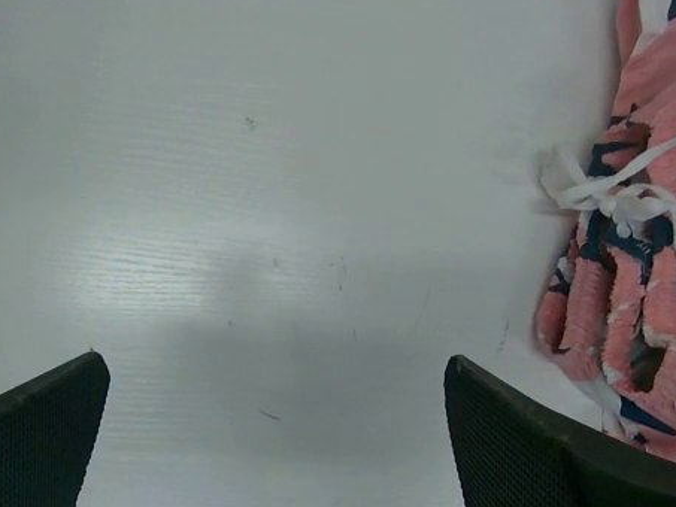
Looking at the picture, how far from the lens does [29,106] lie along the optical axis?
0.321 m

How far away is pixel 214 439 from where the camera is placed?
1.070ft

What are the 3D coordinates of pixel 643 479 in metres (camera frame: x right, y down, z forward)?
(0.039, 0.029, 0.075)

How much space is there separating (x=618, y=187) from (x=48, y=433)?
1.105ft

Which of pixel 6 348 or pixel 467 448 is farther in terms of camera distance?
pixel 6 348

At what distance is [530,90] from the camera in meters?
0.371

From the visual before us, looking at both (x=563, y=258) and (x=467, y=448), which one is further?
(x=563, y=258)

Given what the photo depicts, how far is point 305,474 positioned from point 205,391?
0.251 ft

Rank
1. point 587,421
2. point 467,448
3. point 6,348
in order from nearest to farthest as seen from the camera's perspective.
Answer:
point 467,448
point 6,348
point 587,421

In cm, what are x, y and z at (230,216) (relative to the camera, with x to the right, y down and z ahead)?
(-6.2, -2.1, 33.6)

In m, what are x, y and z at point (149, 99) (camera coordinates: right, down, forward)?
(-0.107, -0.088, 0.333)

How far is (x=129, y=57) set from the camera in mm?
332

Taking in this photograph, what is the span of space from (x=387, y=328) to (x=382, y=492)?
98 mm

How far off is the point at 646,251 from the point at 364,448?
194 millimetres

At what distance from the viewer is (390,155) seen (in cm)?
35.4

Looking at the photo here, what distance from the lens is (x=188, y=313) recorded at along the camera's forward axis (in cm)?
32.9

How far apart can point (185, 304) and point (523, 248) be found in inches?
8.04

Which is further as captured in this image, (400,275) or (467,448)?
(400,275)

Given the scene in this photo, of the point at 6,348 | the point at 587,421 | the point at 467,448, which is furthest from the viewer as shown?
the point at 587,421

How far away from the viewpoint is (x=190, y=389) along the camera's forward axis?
32.6 cm

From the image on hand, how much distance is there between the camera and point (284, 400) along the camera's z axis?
33.4cm

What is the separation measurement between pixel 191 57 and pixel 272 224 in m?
0.106

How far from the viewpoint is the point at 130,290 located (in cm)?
32.4
